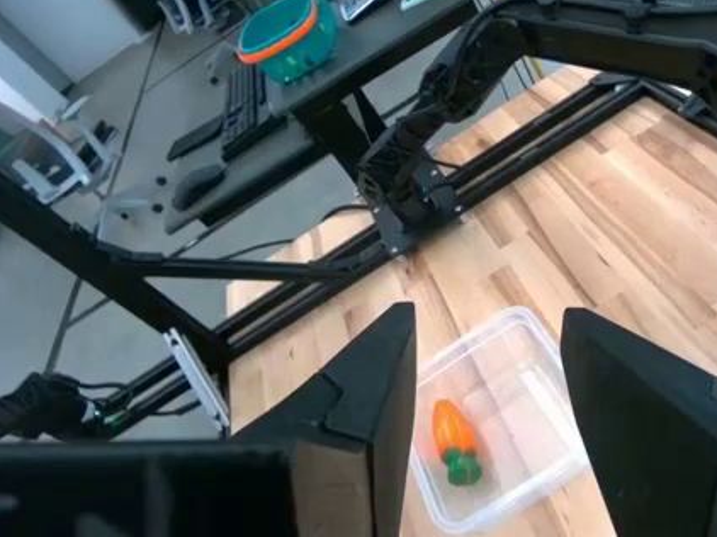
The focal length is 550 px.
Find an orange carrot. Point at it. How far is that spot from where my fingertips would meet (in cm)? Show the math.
Where the fingertips would meet: at (482, 327), depth ≈ 10.9 cm
Orange carrot: at (454, 434), depth ≈ 53.6 cm
Ahead = object depth − fingertip depth = 53.6 − 10.9 = 42.7 cm
Right of the fingertips ≈ 1.5 cm
Down from the fingertips ≈ 17.7 cm
Distance = √(ahead² + right² + down²) = √(42.7² + 1.5² + 17.7²) = 46.2 cm
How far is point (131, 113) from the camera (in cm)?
473.6
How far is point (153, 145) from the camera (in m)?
4.02
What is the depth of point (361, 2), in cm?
111.4
